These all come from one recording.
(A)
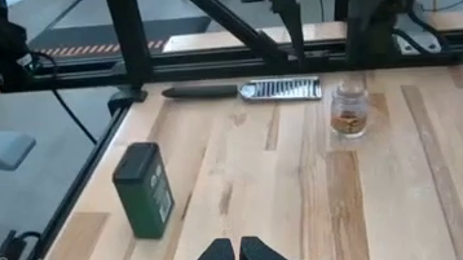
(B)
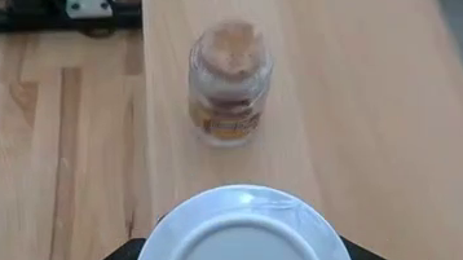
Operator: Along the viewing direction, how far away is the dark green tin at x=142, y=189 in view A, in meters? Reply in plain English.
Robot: 0.385 m or so.
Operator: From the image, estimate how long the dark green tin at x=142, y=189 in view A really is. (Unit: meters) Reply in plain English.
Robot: Roughly 0.097 m at its longest.
